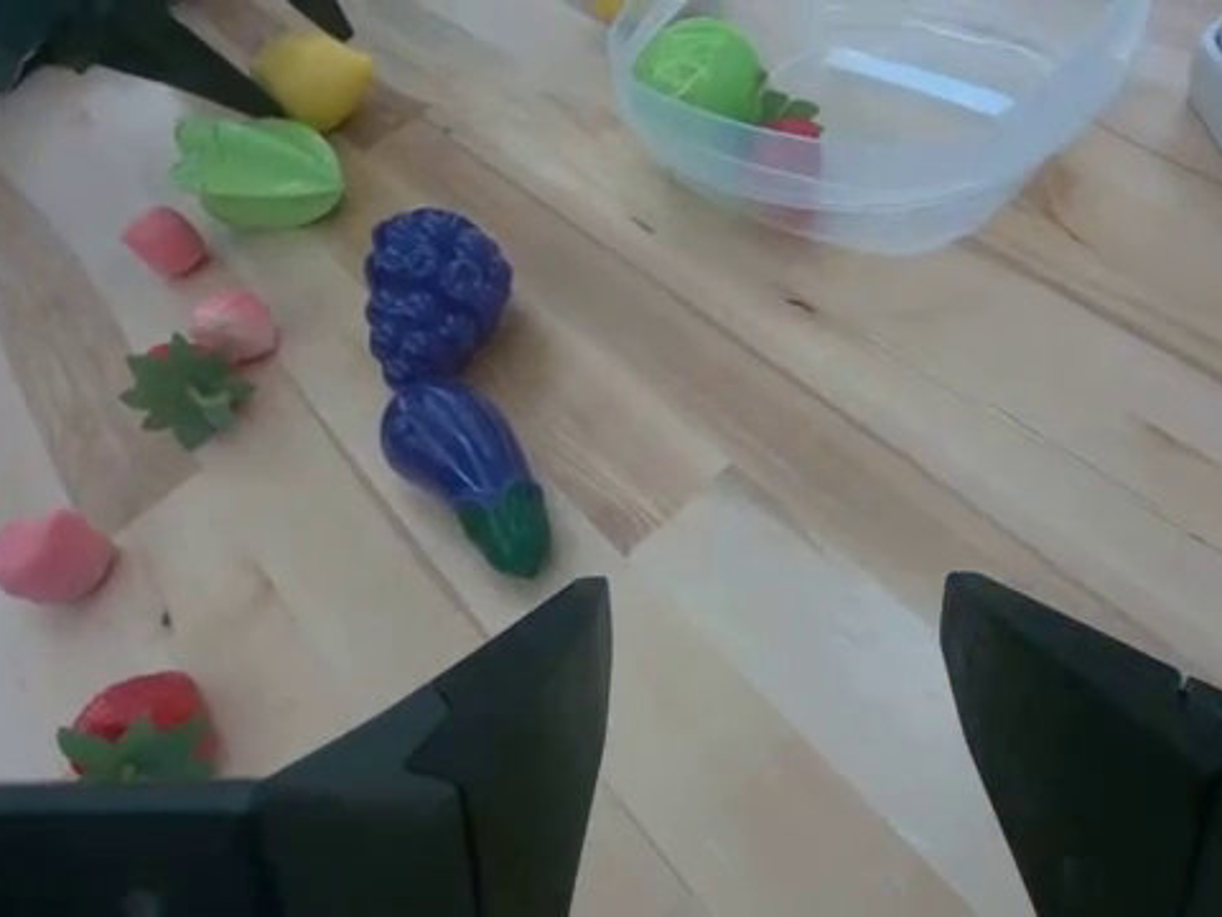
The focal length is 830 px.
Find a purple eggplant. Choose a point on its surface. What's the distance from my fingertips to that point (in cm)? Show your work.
Where the fingertips would meet: pixel (780, 603), depth ≈ 10.9 cm
Purple eggplant: pixel (451, 447), depth ≈ 24.5 cm
Ahead = object depth - fingertip depth = 24.5 - 10.9 = 13.6 cm
Right of the fingertips ≈ -8.4 cm
Down from the fingertips ≈ -2.3 cm
Distance = sqrt(ahead^2 + right^2 + down^2) = sqrt(13.6^2 + (-8.4)^2 + (-2.3)^2) = 16.1 cm
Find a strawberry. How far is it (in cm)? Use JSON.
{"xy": [141, 737], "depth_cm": 21.6}
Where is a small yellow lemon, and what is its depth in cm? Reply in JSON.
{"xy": [316, 75], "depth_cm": 38.1}
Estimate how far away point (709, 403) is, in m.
0.271
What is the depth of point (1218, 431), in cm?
22.9
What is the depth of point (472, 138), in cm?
37.9
